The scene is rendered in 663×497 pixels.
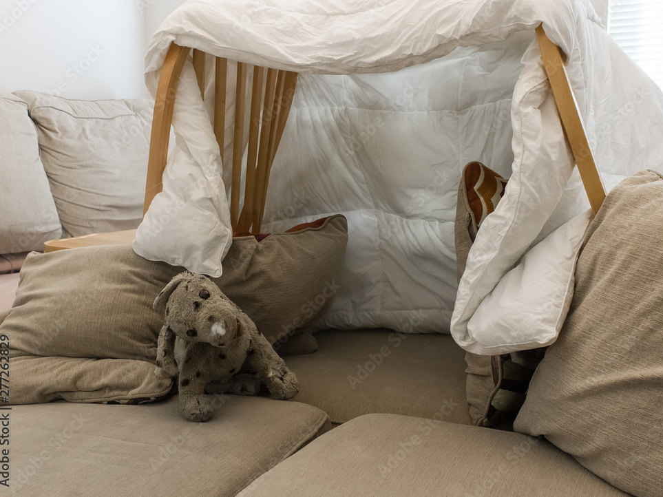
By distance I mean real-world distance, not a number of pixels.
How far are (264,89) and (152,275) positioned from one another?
0.81 metres

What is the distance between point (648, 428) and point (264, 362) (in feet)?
2.43

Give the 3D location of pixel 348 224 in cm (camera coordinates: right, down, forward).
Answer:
(5, -7, 164)

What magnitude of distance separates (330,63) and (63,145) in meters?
1.32

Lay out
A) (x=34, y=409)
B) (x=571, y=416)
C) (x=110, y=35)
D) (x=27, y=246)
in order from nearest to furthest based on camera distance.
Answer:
(x=571, y=416) → (x=34, y=409) → (x=27, y=246) → (x=110, y=35)

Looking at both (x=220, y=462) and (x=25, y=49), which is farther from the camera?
(x=25, y=49)

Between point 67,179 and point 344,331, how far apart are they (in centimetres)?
120

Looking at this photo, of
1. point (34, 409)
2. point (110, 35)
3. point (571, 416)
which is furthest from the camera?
point (110, 35)

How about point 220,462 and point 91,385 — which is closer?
point 220,462

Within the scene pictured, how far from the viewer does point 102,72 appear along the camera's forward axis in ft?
8.42

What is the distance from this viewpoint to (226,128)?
1.48 m

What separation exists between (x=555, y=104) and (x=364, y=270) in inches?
30.8

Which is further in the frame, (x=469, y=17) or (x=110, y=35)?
(x=110, y=35)

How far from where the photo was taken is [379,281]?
160 cm

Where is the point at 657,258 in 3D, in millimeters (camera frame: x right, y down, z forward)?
(478, 15, 792)

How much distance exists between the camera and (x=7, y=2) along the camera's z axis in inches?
80.8

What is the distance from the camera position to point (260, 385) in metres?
1.23

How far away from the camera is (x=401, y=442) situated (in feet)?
3.18

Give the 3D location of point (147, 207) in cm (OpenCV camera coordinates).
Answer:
(-44, -10, 131)

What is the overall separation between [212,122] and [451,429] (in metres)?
0.96

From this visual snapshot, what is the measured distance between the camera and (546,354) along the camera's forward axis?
93 centimetres

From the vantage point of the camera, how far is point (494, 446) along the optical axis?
94cm

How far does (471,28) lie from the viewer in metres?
0.99
